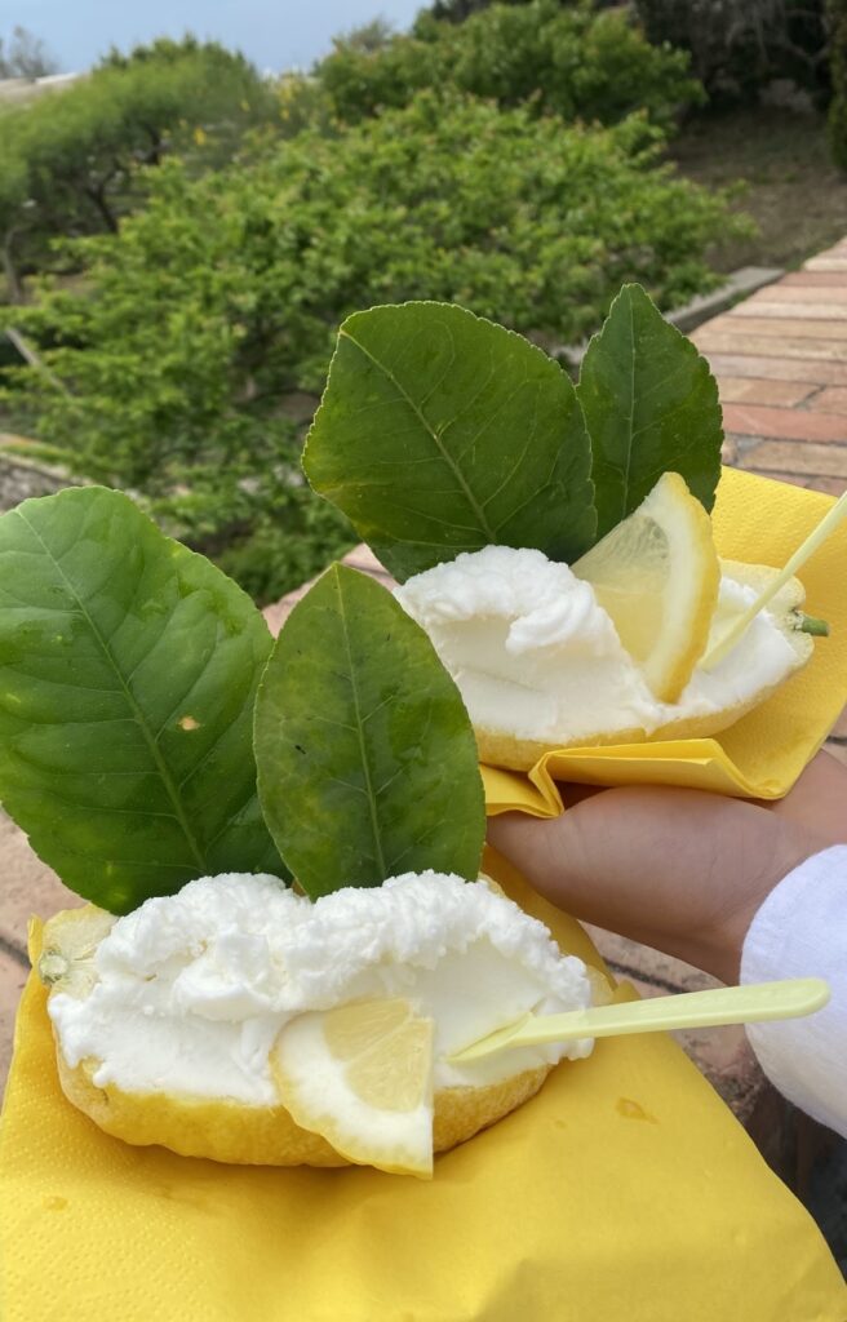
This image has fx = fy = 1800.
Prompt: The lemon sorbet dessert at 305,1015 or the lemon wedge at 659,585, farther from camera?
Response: The lemon wedge

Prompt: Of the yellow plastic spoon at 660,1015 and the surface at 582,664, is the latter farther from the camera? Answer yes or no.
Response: Yes

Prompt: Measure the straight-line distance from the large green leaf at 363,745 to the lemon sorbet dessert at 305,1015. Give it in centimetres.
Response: Approximately 6.4 centimetres

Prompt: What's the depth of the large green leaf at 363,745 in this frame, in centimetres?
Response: Approximately 42.6 centimetres

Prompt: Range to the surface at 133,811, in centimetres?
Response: Approximately 43.5 centimetres

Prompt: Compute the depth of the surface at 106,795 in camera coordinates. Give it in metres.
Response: Approximately 0.433 metres

